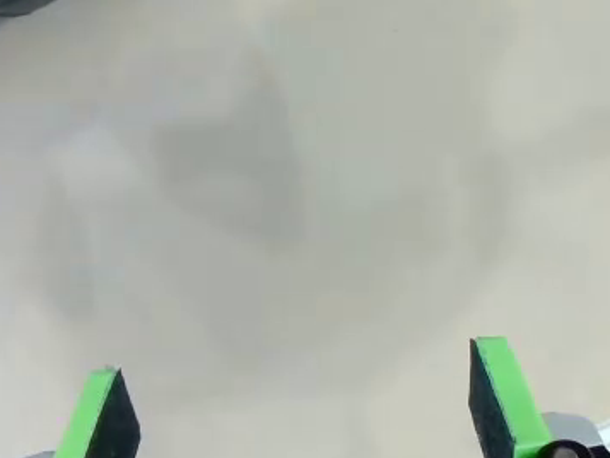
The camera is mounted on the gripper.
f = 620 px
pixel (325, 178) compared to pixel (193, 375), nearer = pixel (325, 178)
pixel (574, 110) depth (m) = 0.295
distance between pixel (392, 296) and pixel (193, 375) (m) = 0.128
